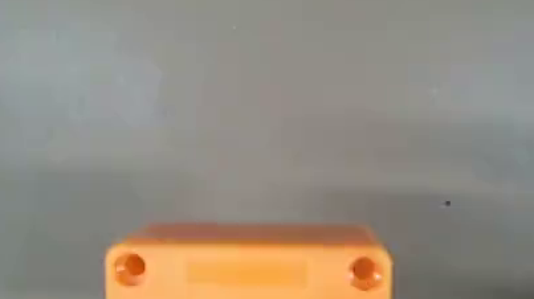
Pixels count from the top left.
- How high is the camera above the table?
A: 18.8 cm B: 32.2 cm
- B
